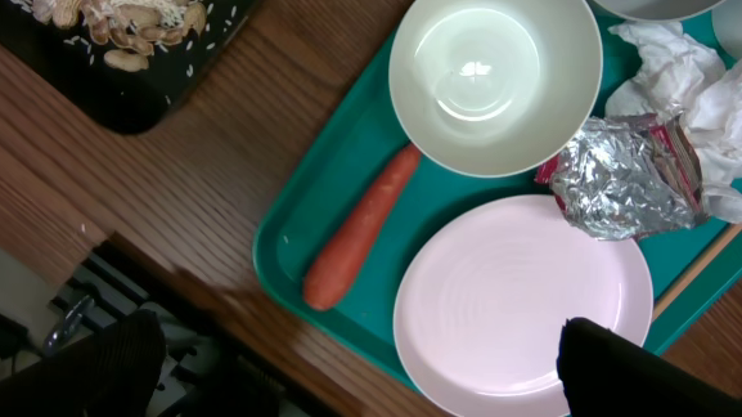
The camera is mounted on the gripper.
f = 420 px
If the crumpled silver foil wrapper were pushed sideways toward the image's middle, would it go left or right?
Left
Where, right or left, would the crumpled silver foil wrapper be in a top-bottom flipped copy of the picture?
Right
